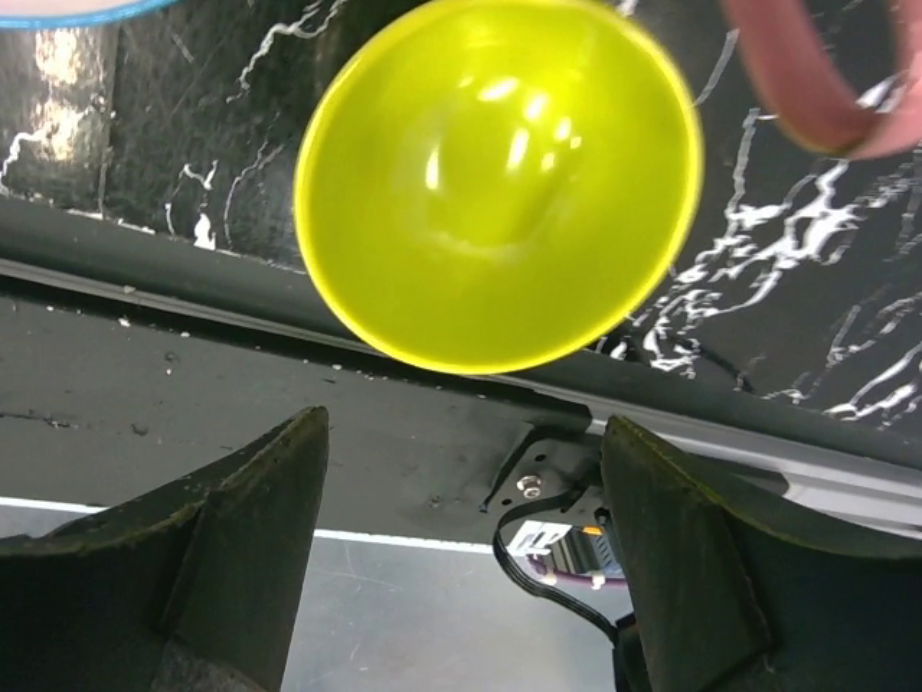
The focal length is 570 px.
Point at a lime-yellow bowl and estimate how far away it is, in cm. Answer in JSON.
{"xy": [497, 179], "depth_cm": 19.8}
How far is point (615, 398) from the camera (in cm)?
30.6
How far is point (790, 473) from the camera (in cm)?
37.7
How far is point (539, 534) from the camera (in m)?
0.372
